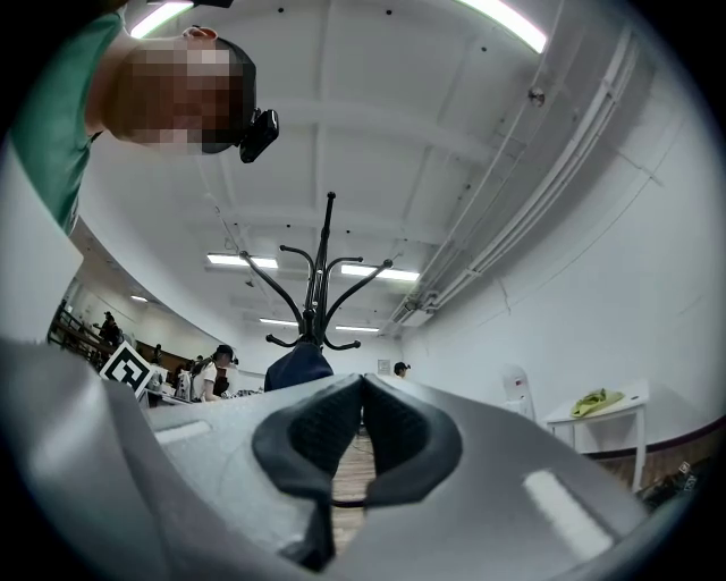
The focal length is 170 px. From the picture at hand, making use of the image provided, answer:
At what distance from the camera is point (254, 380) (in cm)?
449.9

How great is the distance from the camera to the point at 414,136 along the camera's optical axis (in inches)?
68.66

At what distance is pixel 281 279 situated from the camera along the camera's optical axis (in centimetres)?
389.8

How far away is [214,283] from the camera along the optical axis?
3642mm

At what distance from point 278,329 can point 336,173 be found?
200.45 inches

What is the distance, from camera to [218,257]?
7.099 feet

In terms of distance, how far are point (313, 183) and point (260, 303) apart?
403.5 cm

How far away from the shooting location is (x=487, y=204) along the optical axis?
7.395 feet

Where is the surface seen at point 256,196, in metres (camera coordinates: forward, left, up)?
(2.355, 1.761, 1.527)

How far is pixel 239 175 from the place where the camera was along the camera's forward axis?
2.019m

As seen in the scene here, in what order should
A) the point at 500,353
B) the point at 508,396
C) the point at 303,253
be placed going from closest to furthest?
the point at 303,253
the point at 508,396
the point at 500,353

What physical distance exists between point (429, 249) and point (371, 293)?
180.7 cm

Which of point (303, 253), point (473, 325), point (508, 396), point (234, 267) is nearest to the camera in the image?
point (303, 253)

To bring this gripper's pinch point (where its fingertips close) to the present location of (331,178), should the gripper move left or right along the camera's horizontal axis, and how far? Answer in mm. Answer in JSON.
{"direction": "left", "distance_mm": 467}

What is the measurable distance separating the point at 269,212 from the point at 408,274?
2567 mm

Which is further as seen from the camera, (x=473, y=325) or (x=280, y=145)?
(x=473, y=325)

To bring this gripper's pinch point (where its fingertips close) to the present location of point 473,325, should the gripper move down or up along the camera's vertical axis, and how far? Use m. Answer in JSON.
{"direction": "down", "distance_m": 0.616}

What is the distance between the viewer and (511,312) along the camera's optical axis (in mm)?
2118

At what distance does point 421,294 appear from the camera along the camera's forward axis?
12.917 ft

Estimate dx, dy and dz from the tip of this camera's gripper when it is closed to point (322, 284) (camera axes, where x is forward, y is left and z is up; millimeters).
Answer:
(327, 99, 66)

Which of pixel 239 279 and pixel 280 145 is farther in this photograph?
pixel 239 279

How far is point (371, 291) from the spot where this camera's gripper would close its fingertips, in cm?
419.8

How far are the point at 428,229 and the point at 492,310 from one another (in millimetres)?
1823

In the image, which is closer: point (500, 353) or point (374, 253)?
point (500, 353)

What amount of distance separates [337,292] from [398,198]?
2.682m

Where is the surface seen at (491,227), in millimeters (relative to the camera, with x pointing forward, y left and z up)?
(2440, -2191, 1061)

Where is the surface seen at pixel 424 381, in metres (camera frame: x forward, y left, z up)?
(4.061, -1.611, -2.443)
